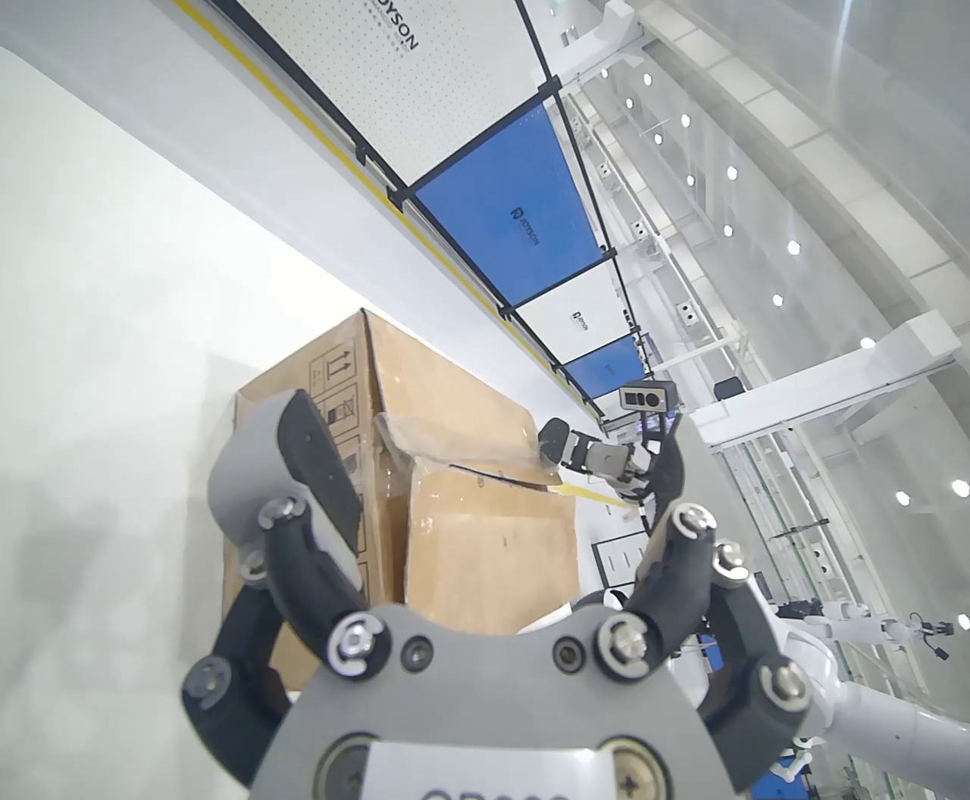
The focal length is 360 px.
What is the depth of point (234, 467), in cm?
7.8
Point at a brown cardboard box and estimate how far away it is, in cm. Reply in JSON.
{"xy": [489, 562], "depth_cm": 26.8}
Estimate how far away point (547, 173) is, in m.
2.312
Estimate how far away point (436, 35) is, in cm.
160.9
